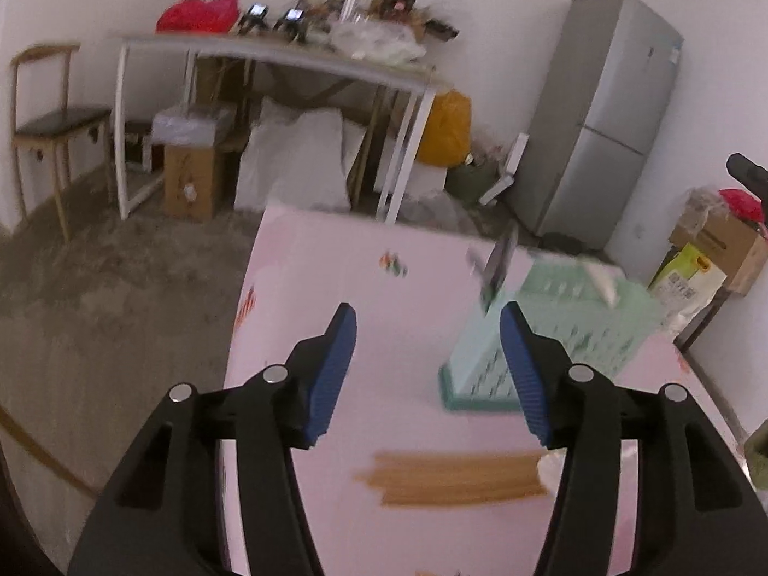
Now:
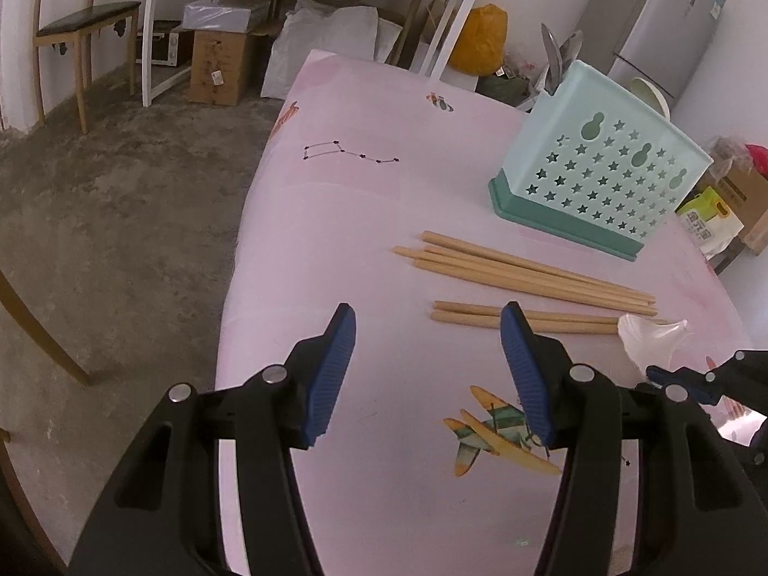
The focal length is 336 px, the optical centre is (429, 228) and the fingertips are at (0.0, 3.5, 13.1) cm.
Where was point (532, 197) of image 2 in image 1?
[474, 397]
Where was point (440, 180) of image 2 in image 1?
[391, 382]
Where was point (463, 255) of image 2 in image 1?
[412, 466]
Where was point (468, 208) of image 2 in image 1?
[416, 412]
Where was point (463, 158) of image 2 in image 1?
[414, 344]
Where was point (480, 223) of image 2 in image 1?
[428, 426]
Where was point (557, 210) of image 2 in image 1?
[500, 401]
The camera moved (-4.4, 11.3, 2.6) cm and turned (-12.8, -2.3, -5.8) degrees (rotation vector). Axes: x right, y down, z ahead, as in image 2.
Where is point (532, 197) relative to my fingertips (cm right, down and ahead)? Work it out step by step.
Match in image 1: (474, 397)
Lens distortion: too large to triangulate
Depth by eye ≈ 26.8 cm
Right of the camera ≈ 8.5 cm
Down from the camera ≈ -2.6 cm
Offset = (right, down, depth) - fingertips = (8.5, -2.6, 26.8) - (0.0, 3.5, 13.1) = (8.5, -6.1, 13.7) cm
Would the fingertips close on that exact spot? no
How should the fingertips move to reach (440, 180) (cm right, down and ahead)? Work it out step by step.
Match in image 1: (391, 382)
Lens distortion: too large to triangulate
Depth by eye ≈ 28.6 cm
Right of the camera = (x - centre x) * depth / focal length = (440 - 429) * 28.6 / 336 = 0.9 cm
Down from the camera = (y - centre y) * depth / focal length = (180 - 228) * 28.6 / 336 = -4.1 cm
Offset = (right, down, depth) - fingertips = (0.9, -4.1, 28.6) - (0.0, 3.5, 13.1) = (0.9, -7.6, 15.5) cm
Would the fingertips close on that exact spot? no
